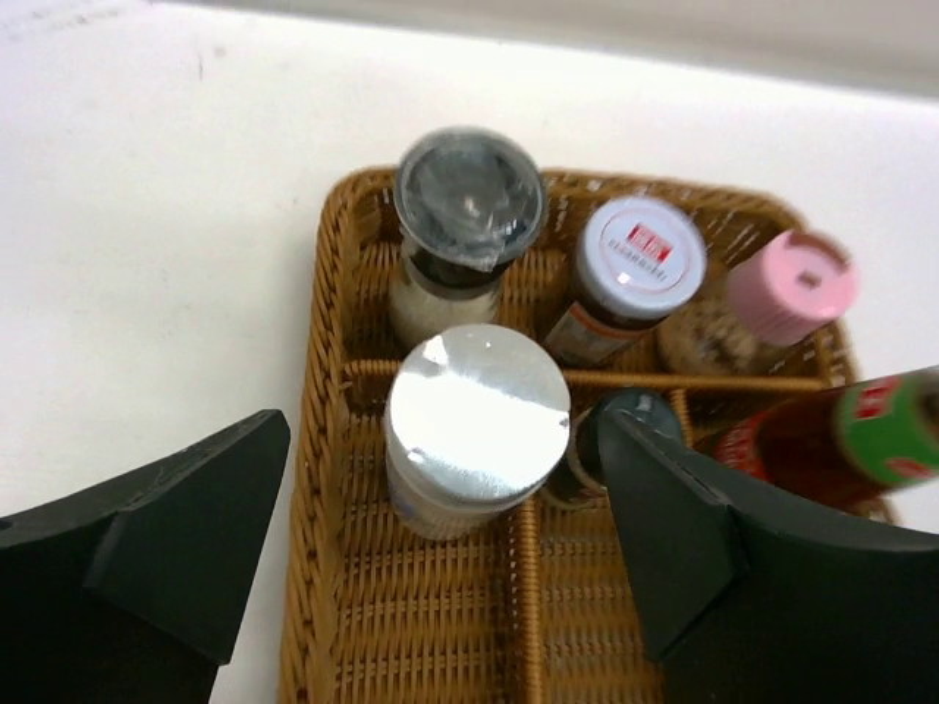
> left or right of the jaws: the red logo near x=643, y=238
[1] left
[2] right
2
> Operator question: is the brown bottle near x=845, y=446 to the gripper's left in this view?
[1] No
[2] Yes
1
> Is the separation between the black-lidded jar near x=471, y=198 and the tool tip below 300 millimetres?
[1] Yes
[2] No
1
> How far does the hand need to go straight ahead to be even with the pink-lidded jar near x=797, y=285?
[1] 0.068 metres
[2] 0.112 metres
2
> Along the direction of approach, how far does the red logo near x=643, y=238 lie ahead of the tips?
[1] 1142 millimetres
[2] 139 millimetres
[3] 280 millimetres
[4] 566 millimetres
2
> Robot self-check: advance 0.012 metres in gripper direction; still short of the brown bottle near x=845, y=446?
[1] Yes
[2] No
1
